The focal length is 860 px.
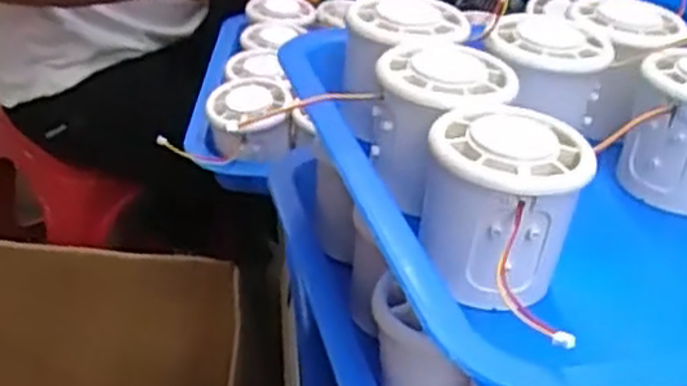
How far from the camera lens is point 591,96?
1.305ft

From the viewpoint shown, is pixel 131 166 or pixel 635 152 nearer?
pixel 635 152

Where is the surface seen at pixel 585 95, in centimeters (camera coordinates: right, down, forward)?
(10.9, -4.4, 39.5)

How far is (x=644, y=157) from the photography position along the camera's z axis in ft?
1.280

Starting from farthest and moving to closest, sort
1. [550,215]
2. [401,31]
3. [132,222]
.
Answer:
[132,222], [401,31], [550,215]

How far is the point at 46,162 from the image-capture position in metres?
1.112

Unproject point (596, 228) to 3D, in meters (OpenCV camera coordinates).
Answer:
(0.129, 0.018, 0.442)

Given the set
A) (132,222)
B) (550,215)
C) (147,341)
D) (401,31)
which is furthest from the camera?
(132,222)

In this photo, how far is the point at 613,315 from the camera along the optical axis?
48.6 cm

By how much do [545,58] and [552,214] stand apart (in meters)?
0.113

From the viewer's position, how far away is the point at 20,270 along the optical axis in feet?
3.191

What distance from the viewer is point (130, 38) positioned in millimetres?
1042

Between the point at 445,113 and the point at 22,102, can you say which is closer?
the point at 445,113

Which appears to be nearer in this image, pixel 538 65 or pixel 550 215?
pixel 550 215

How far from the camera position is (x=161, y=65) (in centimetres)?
111.0

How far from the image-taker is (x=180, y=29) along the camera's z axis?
42.62 inches

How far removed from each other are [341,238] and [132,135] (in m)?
0.731

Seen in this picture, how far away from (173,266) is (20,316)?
0.204 meters

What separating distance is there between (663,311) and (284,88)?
0.897 feet

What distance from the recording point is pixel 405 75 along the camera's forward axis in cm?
35.1

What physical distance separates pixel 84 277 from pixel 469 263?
2.498ft

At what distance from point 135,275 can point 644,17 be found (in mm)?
681

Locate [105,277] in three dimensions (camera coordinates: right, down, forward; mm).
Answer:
(-274, 98, 975)
